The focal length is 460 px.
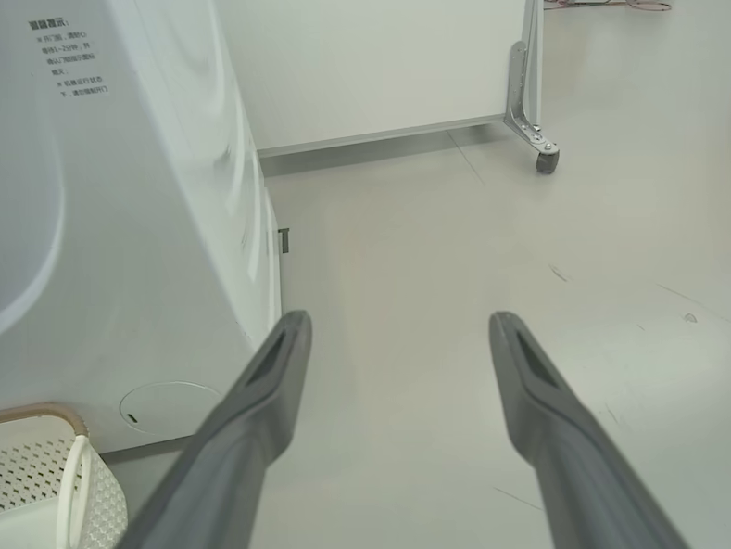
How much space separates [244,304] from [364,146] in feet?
2.540

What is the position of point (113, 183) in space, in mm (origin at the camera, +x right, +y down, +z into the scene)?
(-176, -63, 322)

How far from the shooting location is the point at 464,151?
3.554ft

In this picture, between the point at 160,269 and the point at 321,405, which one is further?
the point at 321,405

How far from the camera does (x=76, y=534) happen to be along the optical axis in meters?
0.350

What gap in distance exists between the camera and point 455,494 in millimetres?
477

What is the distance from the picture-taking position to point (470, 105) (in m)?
1.029

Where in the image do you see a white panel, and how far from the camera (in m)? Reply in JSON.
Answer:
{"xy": [364, 43], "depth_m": 0.895}

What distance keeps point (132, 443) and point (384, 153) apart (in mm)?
821

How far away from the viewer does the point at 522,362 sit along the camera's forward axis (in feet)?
0.277

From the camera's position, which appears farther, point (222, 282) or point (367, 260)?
point (367, 260)

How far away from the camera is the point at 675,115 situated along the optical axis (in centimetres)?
114.8

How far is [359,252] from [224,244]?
412mm

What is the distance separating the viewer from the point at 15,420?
445mm

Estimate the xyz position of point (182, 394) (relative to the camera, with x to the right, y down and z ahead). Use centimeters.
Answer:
(-19.3, 12.8, 48.2)

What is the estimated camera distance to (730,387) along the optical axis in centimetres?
54.6

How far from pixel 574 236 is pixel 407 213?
0.314m

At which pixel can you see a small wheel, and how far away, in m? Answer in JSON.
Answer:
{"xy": [548, 162], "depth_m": 0.971}

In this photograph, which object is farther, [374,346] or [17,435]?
[374,346]
